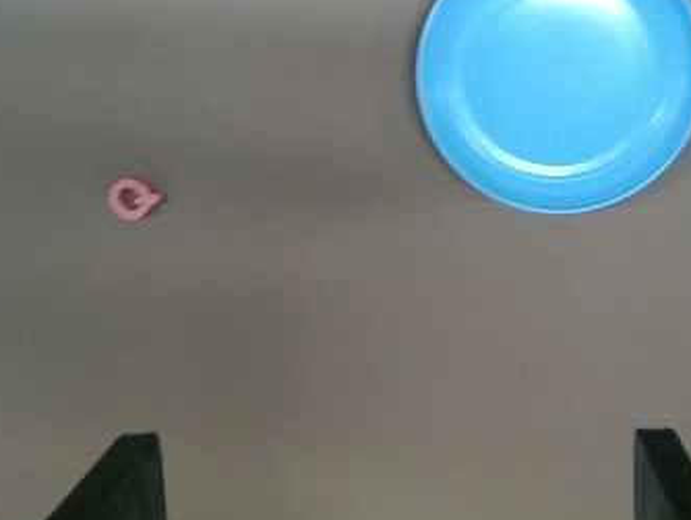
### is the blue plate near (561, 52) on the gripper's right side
yep

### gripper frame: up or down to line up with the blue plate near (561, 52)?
up

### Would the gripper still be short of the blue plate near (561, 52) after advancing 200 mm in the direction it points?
yep

